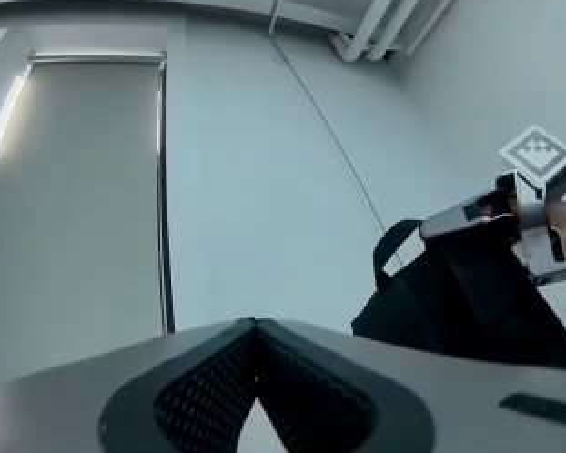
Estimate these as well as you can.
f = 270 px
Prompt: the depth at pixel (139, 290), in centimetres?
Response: Around 83.2 cm

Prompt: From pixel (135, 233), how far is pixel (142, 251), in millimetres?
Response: Around 74 mm

